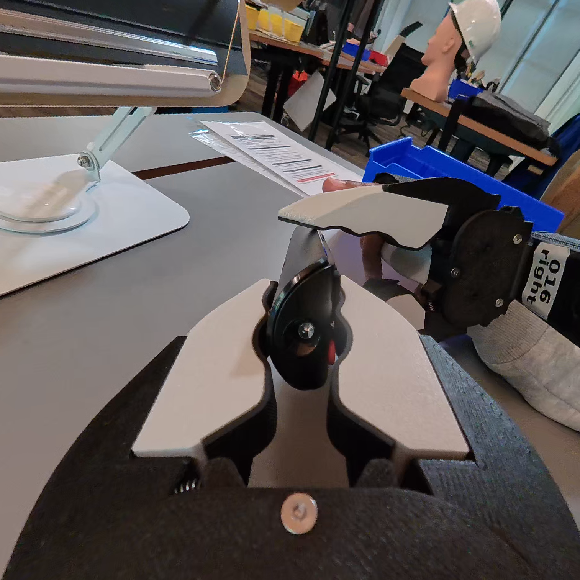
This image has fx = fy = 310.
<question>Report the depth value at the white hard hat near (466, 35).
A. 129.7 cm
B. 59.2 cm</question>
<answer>A</answer>
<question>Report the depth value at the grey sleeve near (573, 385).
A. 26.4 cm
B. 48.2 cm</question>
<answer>A</answer>
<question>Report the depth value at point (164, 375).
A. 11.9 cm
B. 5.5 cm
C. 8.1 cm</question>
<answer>C</answer>
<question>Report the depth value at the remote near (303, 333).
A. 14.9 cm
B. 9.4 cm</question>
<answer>B</answer>
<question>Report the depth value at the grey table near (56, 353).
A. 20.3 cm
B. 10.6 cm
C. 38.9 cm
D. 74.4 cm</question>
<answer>A</answer>
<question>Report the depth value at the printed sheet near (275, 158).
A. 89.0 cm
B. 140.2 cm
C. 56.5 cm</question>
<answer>C</answer>
